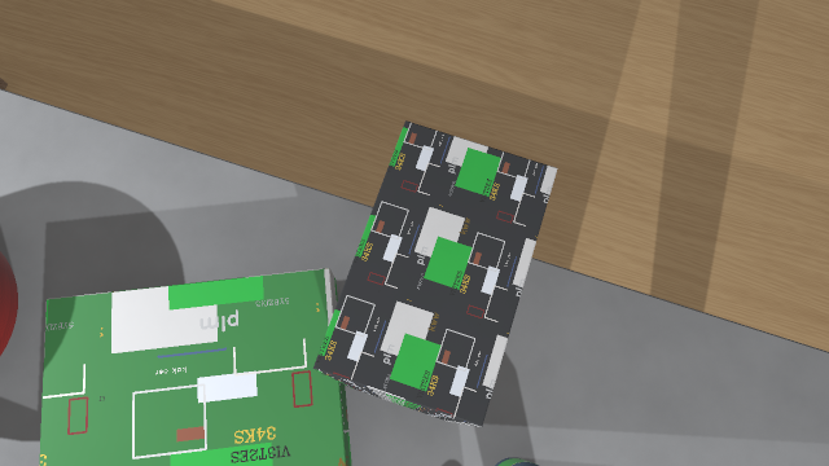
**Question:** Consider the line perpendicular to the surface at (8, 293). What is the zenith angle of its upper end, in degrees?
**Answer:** 82

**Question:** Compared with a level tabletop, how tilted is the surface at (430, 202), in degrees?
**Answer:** 0

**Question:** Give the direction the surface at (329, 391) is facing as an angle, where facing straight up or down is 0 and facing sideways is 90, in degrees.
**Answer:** 0

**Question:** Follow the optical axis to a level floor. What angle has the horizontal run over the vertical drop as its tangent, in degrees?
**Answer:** 16

